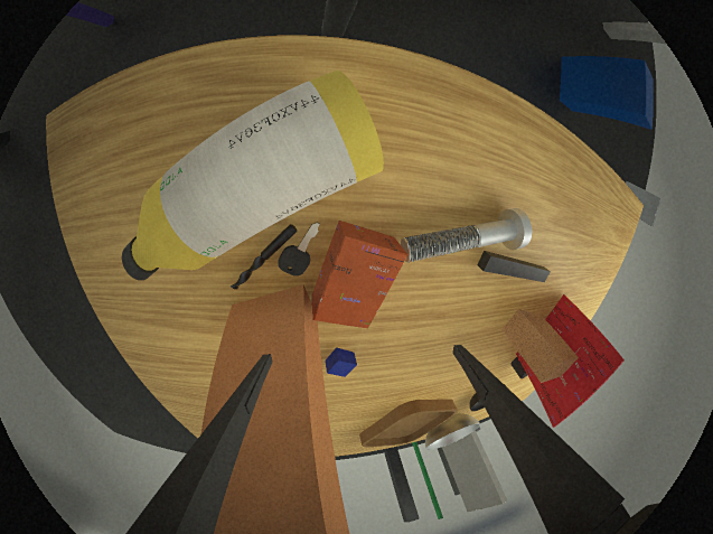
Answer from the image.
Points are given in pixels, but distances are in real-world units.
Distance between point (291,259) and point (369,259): 6 cm
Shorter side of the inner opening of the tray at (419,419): 14 cm
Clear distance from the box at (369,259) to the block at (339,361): 6 cm
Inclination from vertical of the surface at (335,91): 56 degrees
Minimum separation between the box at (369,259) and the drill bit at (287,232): 3 cm
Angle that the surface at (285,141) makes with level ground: 10 degrees
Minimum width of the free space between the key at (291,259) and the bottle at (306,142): 3 cm
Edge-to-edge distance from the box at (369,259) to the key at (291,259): 1 cm
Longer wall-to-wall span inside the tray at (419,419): 17 cm
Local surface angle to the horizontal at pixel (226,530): 90 degrees
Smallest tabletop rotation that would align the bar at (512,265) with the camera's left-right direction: 15 degrees
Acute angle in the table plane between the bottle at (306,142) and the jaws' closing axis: 22 degrees
